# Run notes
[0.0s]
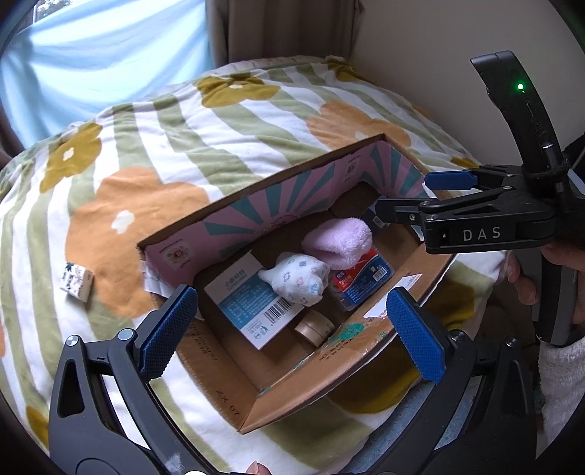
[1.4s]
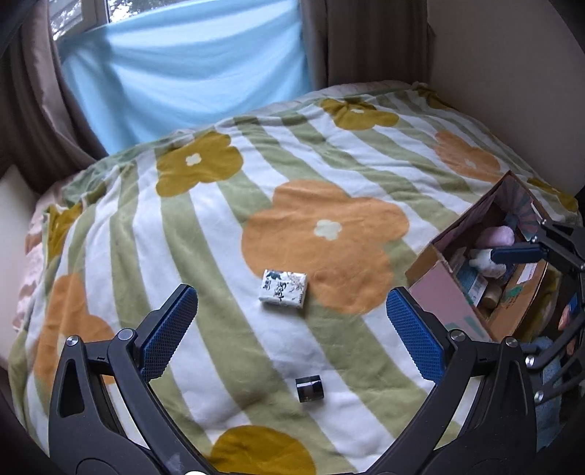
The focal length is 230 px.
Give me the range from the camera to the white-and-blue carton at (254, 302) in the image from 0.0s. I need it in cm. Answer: Around 21.6 cm
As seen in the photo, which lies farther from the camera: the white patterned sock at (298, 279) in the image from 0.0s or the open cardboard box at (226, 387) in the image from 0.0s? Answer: The white patterned sock
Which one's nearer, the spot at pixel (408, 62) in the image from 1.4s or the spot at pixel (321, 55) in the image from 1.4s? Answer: The spot at pixel (321, 55) in the image from 1.4s
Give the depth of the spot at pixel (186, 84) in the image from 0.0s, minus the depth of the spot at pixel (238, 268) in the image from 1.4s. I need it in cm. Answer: 25.3 cm
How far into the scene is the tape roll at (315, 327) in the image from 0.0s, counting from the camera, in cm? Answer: Around 20.7 cm
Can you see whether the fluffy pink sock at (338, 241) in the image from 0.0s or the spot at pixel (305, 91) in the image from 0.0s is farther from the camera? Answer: The spot at pixel (305, 91) in the image from 0.0s
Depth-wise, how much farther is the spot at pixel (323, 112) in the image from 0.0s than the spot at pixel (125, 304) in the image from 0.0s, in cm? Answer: Around 30.9 cm
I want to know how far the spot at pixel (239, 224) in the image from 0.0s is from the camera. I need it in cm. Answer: Around 22.6 cm
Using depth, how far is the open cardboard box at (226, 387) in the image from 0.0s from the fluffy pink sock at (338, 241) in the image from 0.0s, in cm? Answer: Around 17.1 cm
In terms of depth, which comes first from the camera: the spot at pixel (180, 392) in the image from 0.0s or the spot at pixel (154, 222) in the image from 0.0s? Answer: The spot at pixel (180, 392) in the image from 0.0s
